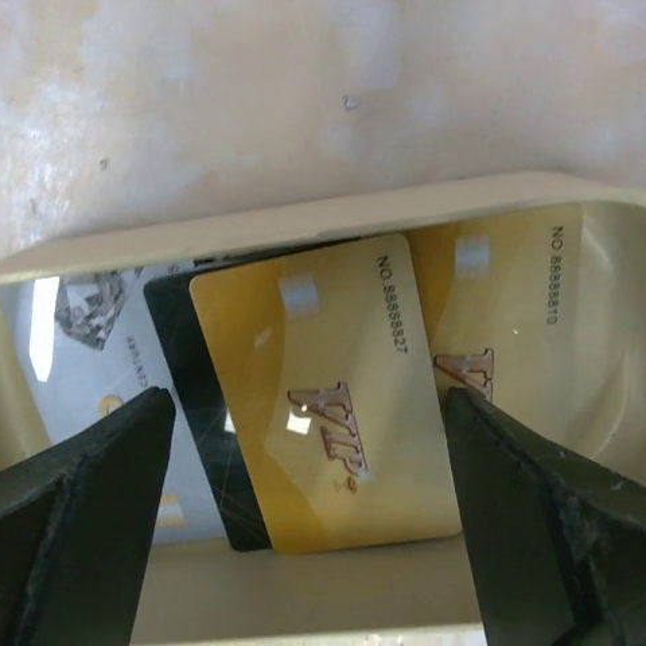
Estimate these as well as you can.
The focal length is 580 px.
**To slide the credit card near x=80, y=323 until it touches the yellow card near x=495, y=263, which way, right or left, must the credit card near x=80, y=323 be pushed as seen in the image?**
right

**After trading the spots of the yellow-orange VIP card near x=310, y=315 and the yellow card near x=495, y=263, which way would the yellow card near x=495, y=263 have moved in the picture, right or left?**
left

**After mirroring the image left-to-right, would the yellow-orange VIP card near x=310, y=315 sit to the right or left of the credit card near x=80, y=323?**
left

